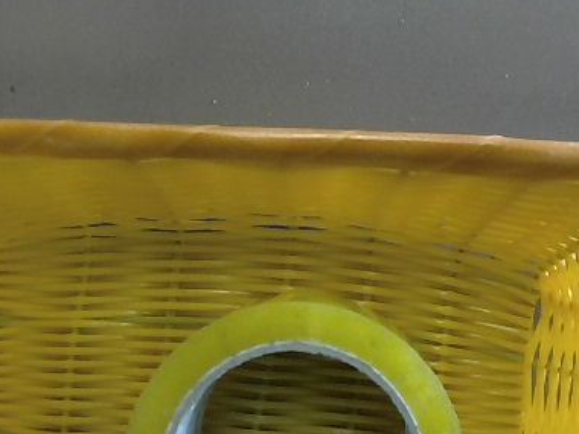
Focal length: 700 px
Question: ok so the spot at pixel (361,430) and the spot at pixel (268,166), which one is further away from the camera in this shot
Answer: the spot at pixel (361,430)

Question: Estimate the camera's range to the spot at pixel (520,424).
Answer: 0.26 metres

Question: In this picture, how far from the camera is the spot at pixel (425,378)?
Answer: 0.22 metres

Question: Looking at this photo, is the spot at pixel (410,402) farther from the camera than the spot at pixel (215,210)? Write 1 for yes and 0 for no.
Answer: 0

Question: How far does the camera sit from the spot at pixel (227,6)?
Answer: 0.29 metres

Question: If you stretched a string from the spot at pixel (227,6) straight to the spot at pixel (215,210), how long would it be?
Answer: 0.09 metres

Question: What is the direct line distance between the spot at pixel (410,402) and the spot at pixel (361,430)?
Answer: 0.05 metres

